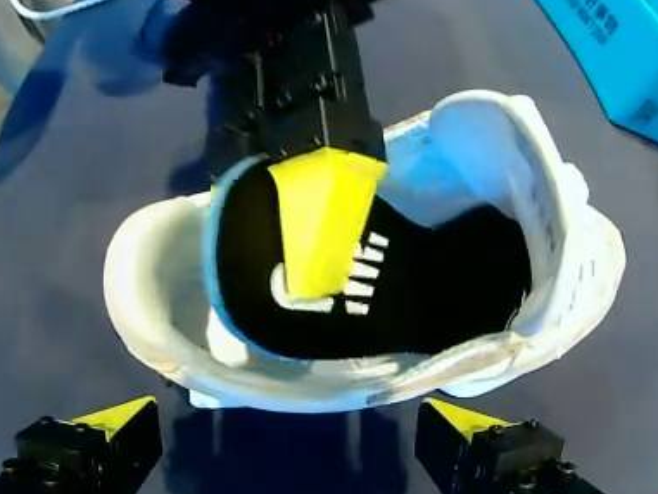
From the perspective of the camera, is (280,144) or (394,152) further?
(394,152)

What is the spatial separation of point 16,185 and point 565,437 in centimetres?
46.7

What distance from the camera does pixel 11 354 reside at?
0.17 m

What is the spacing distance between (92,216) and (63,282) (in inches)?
1.99

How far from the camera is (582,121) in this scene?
0.964ft

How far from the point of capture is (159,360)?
0.309ft

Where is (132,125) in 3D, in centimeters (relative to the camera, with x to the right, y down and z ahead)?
(-15.0, -9.8, 24.1)

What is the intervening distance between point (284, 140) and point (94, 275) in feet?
0.60

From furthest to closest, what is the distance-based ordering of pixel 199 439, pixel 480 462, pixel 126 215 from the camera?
1. pixel 126 215
2. pixel 199 439
3. pixel 480 462

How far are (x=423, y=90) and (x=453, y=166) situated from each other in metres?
0.19

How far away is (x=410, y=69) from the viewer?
283 mm

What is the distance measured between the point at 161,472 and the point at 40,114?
0.32 meters

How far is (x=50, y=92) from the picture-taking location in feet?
0.82

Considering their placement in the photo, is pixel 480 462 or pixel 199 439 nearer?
pixel 480 462

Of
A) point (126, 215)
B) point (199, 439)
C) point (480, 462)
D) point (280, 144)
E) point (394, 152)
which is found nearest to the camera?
point (480, 462)

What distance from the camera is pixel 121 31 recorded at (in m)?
0.28

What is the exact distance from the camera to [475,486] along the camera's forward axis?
0.215 feet

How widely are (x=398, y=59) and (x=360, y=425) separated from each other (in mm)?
286

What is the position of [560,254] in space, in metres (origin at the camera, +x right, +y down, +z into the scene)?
(0.053, 0.001, 0.070)

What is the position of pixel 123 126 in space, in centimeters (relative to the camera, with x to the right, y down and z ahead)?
(-15.7, -9.7, 24.0)

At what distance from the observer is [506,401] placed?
197 millimetres

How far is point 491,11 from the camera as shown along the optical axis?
1.131ft

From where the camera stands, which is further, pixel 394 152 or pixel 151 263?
pixel 394 152
